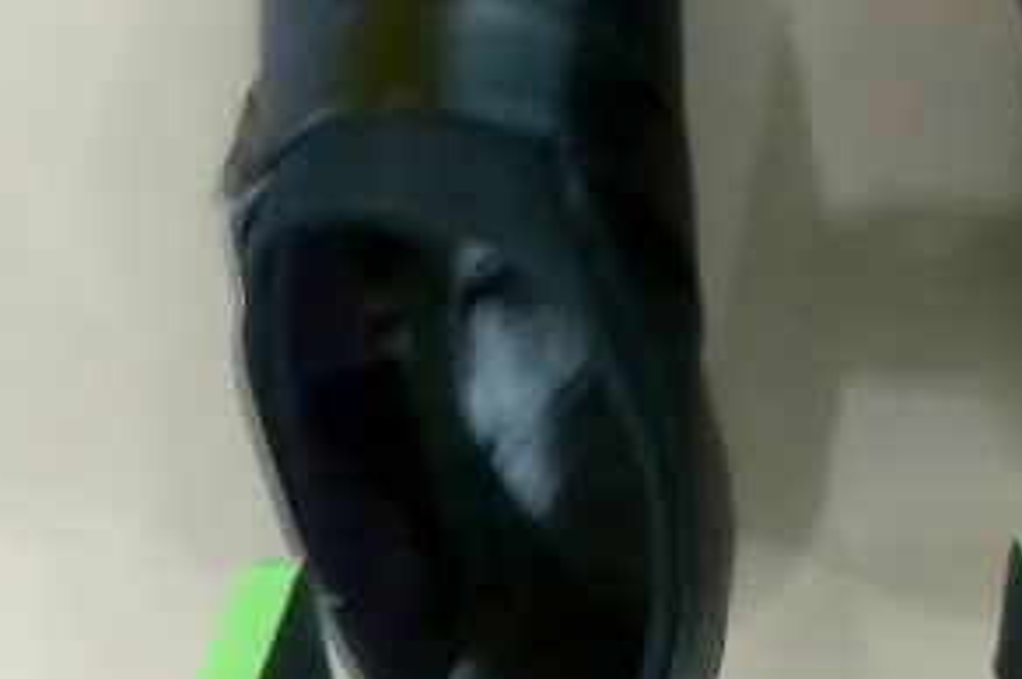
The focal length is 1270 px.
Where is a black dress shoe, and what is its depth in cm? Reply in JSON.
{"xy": [460, 166], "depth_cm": 17.4}
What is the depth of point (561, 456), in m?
0.19
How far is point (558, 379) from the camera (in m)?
0.19
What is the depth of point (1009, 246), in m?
0.25
